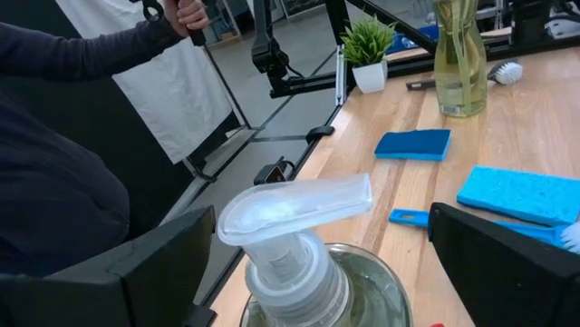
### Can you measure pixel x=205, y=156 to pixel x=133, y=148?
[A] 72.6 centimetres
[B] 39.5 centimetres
A

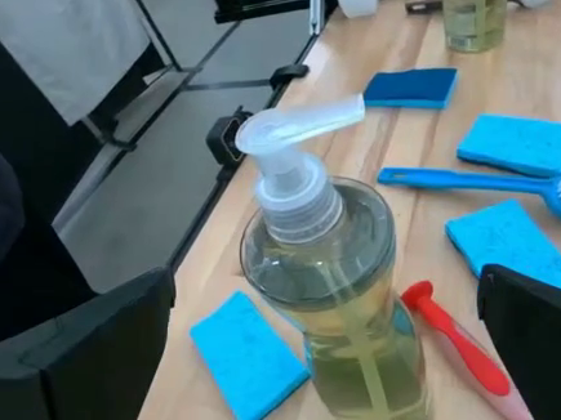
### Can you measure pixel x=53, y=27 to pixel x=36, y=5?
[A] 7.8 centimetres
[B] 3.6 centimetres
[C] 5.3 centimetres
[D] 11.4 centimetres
D

